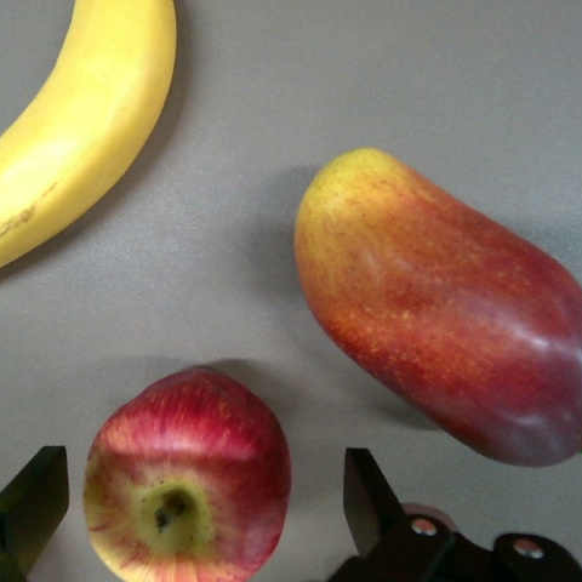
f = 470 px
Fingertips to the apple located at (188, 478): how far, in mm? Around 26 mm to the apple located at (188, 478).
